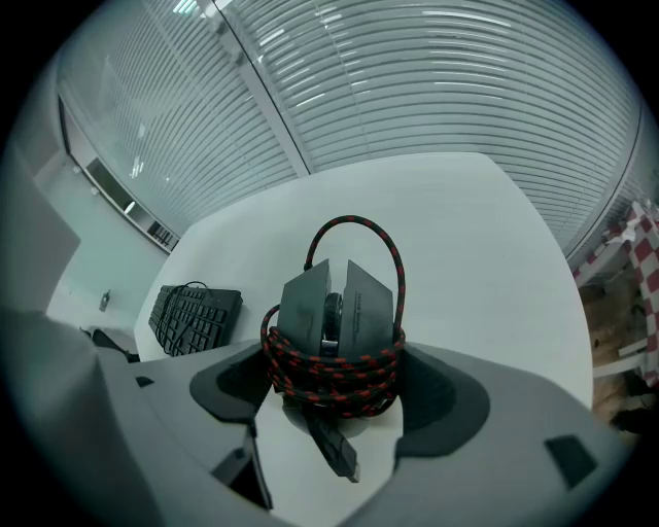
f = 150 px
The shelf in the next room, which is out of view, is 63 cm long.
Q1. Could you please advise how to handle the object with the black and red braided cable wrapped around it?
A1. Hold it by its body rather than by the cable, and keep the loose plug from snagging.

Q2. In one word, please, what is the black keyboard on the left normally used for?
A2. Typing

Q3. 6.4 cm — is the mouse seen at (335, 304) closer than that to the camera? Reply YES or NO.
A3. NO

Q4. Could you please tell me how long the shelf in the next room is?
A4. The shelf in the next room is 63 cm long.

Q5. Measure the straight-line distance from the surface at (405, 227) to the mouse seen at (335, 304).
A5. Close to 14.4 cm.

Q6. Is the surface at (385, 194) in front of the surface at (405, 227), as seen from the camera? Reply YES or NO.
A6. NO

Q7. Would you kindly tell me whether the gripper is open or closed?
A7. Open, with its fingers apart.

